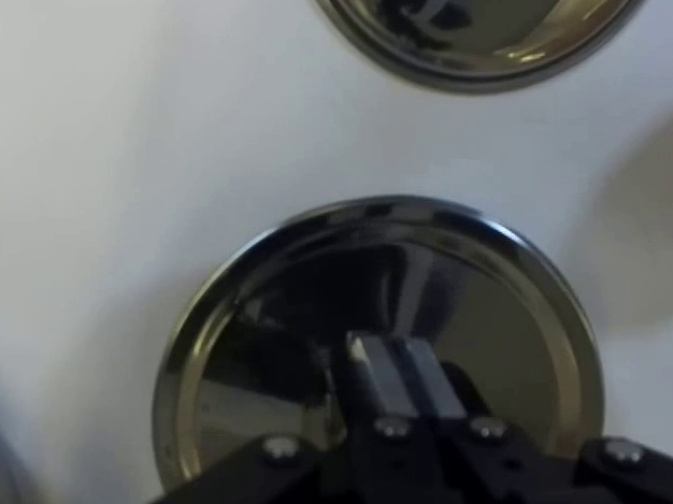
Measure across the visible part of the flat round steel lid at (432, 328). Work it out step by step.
Real size ≈ 9.6 cm
Opposite edges: (164, 354), (585, 314)
Size in pixels = √((585 − 164)² + (354 − 314)²) = 423 px
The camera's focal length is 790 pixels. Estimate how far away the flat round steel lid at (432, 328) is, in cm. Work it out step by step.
Depth = focal length × real size ÷ size in pixels = 790 × 9.6 ÷ 423 = 17.9 cm
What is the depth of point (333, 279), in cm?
17.8
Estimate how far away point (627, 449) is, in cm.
12.1
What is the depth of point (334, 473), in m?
0.126
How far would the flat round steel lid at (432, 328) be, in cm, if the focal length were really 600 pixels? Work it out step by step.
Depth = focal length × real size ÷ size in pixels = 600 × 9.6 ÷ 423 = 13.6 cm
